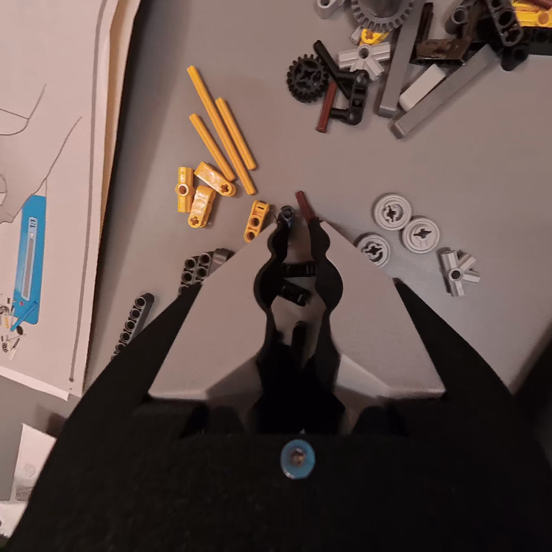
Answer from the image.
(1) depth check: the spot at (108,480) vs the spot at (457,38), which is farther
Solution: the spot at (457,38)
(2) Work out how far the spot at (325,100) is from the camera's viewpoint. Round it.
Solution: 5in
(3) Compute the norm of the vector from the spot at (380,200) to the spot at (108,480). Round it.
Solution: 6in
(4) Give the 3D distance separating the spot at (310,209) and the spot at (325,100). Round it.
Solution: 2in
